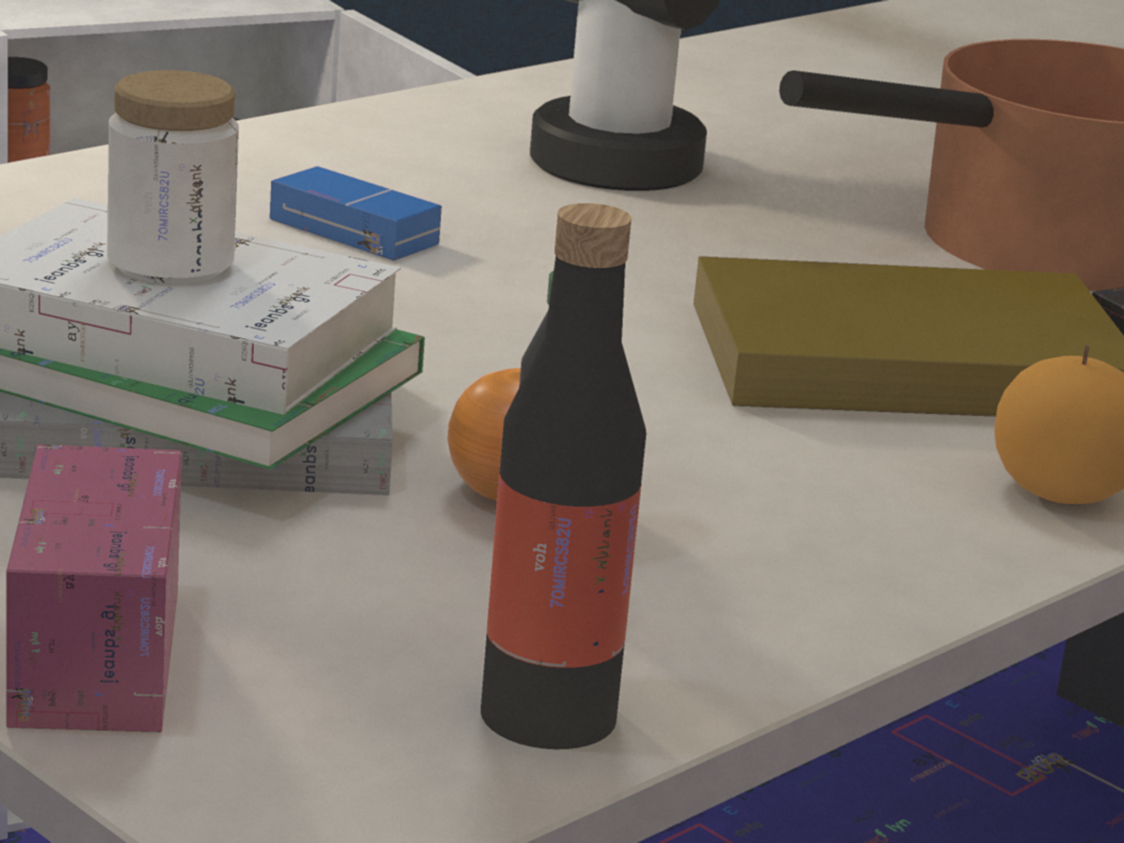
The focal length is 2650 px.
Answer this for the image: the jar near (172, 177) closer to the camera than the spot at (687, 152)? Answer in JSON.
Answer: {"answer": true}
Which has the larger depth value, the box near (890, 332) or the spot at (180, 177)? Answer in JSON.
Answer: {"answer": "box near (890, 332)"}
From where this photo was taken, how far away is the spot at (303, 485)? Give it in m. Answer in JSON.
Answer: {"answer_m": 1.35}
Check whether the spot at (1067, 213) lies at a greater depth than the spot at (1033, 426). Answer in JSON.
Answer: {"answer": true}
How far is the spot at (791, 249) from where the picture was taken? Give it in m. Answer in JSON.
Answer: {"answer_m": 1.76}
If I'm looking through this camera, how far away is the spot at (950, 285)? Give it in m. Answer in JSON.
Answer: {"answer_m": 1.62}
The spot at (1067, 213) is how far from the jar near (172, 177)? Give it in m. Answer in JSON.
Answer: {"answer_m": 0.65}
